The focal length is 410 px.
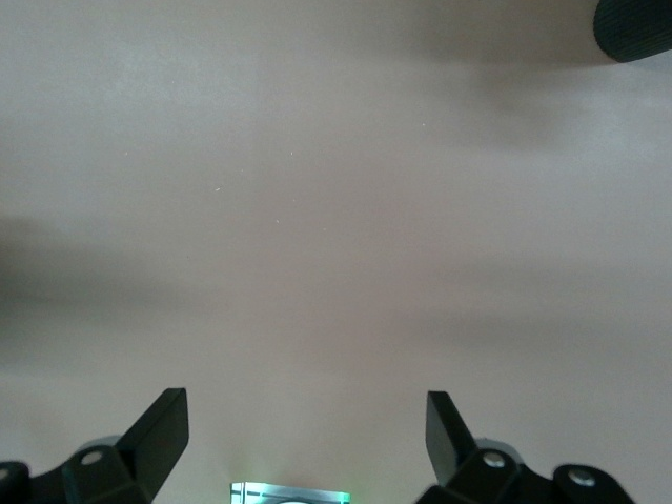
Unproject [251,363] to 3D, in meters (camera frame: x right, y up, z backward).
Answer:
(-0.126, -0.167, -0.610)

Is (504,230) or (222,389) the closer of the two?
(504,230)

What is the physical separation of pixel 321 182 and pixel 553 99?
31.0 cm

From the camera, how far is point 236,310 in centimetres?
59.1

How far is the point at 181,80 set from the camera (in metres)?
0.519

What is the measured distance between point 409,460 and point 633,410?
0.343 metres

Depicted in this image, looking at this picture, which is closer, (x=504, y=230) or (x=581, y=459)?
(x=504, y=230)

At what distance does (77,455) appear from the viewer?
119 mm

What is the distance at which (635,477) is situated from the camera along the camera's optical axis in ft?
2.050

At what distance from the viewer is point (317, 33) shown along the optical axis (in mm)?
498

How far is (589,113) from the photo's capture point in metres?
0.505

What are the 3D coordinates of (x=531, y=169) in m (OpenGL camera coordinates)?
(0.254, 0.107, -0.525)

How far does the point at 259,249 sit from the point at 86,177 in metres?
0.255

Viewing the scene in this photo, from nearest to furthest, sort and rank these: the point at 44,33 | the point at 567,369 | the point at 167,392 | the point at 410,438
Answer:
the point at 167,392, the point at 44,33, the point at 567,369, the point at 410,438

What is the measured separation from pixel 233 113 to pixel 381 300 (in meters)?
0.320

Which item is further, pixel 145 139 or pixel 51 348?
pixel 51 348

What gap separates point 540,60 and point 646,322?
0.390 meters

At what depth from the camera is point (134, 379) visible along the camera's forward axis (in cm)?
62.7

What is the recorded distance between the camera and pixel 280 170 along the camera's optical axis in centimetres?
54.0

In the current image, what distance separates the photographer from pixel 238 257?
0.571 metres

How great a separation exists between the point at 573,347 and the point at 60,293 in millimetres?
754

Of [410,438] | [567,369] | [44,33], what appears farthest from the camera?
[410,438]

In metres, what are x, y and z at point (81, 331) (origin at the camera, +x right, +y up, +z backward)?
(-0.384, -0.121, -0.611)
